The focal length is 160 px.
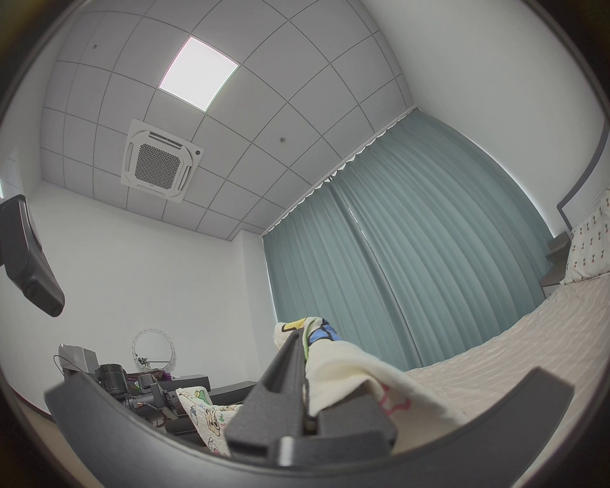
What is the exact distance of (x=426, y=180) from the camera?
1.426m

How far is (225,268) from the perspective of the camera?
2576 millimetres

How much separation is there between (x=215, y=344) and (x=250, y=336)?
482 mm

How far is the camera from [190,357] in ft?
4.836

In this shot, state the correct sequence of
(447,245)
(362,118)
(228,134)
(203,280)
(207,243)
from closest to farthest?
(447,245) < (228,134) < (362,118) < (203,280) < (207,243)

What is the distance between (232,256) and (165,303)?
4.469 feet

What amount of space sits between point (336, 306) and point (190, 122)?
8.439 ft

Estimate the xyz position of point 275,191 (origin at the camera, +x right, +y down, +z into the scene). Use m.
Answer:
(-0.432, -0.792, 2.359)

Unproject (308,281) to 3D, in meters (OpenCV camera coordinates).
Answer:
(0.053, 0.487, 2.166)

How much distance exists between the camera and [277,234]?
2.837m

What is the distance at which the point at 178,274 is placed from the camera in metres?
1.926

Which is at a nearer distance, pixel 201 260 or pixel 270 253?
pixel 201 260

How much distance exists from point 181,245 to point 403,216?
3.009 m

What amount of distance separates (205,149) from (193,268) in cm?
164.9

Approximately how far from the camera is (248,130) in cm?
152.1

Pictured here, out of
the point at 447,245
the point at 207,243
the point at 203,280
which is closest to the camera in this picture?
the point at 447,245

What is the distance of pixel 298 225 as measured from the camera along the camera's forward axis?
2.550 m

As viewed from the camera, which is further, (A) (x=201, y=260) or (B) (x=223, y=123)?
(A) (x=201, y=260)

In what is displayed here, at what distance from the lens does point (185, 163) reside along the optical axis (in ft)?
5.029

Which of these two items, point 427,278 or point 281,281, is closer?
point 427,278

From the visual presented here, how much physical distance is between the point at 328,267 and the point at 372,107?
6.869ft

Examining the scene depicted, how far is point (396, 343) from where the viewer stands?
1.281 meters

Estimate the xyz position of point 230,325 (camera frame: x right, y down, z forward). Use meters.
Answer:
(-1.079, 1.162, 2.102)
